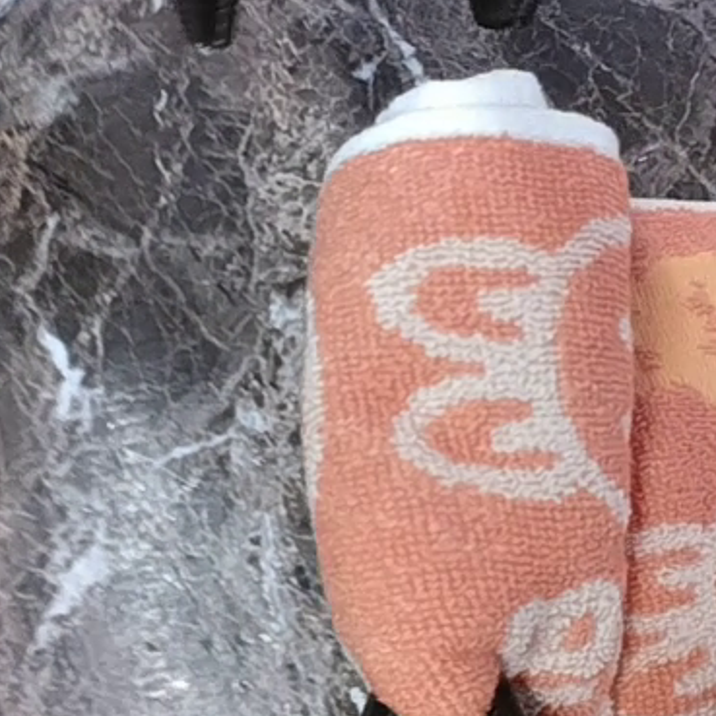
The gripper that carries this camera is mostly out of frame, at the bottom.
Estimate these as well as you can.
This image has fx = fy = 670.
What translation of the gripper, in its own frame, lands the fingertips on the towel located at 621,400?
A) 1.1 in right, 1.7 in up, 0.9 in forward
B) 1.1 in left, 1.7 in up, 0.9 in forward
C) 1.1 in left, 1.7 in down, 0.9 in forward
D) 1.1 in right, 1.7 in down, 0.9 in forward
A)
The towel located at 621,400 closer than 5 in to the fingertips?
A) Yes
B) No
A)
